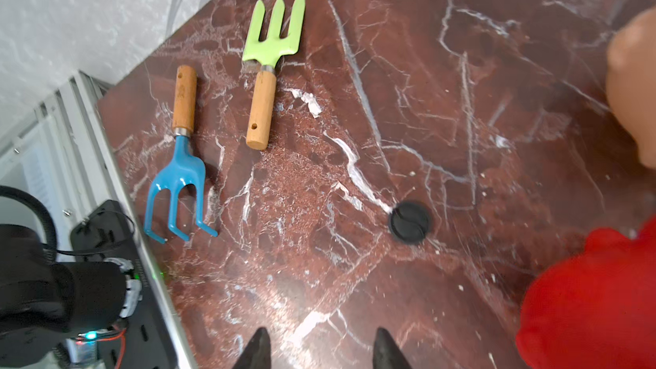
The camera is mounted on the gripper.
<question>Is the black plug to the right of the red pig or to the left of it, in the image?</question>
<answer>left</answer>
<question>Look at the red pig. Is the black plug farther from the camera than that, or closer?</question>
<answer>farther</answer>
<question>Relative to where the black plug is in the frame, is the red pig up or down?</question>
<answer>down</answer>
